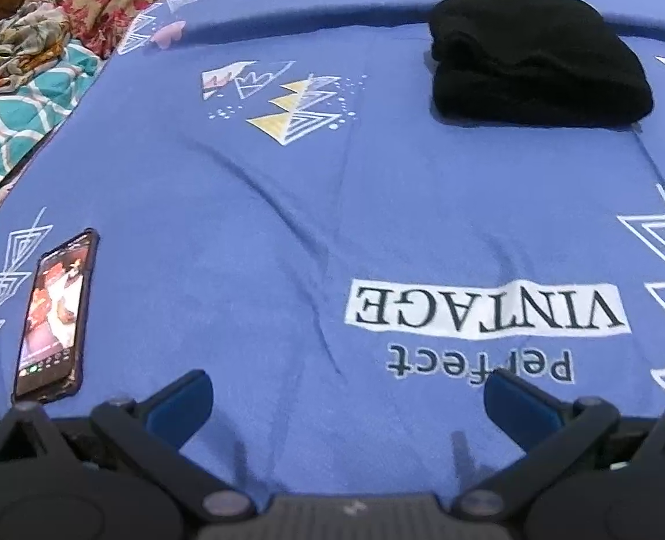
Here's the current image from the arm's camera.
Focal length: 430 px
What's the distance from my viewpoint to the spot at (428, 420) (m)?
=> Maybe 0.192m.
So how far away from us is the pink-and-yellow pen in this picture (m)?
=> I can't find the pink-and-yellow pen in this picture.
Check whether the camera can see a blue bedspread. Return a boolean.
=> True
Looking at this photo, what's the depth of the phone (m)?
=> Approximately 0.294m.
